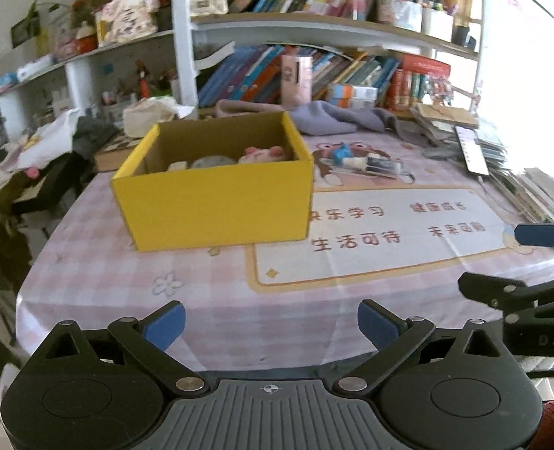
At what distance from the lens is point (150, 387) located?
0.05 meters

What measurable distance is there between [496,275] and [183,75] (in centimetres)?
81.5

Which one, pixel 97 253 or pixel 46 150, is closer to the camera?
pixel 97 253

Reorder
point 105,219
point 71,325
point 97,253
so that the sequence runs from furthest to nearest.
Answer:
point 105,219
point 97,253
point 71,325

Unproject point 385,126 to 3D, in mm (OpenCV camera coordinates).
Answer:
(320, -292, 740)

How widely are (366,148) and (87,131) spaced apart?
0.76 meters

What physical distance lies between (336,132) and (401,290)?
50.5cm

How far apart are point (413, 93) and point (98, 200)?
3.385ft

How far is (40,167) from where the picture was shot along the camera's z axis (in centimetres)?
53.4

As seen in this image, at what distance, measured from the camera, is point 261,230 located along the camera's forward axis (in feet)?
1.16

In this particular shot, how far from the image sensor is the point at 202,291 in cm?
30.6

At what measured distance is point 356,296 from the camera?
30.3cm

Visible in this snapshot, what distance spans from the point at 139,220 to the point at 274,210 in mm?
171

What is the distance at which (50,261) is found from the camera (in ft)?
1.08

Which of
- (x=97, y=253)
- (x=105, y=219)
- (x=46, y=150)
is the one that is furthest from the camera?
(x=46, y=150)

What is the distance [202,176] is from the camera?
29.4 centimetres

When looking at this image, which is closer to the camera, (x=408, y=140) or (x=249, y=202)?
(x=249, y=202)

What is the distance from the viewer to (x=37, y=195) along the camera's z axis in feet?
1.57

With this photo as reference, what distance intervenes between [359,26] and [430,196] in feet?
1.76

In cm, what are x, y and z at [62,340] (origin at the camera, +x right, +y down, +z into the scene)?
(-7.2, 3.8, 6.6)

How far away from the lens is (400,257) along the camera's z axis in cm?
35.0

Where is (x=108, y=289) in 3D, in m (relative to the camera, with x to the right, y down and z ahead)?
(-0.214, 0.081, 0.299)

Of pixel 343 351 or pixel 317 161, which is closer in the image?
pixel 343 351
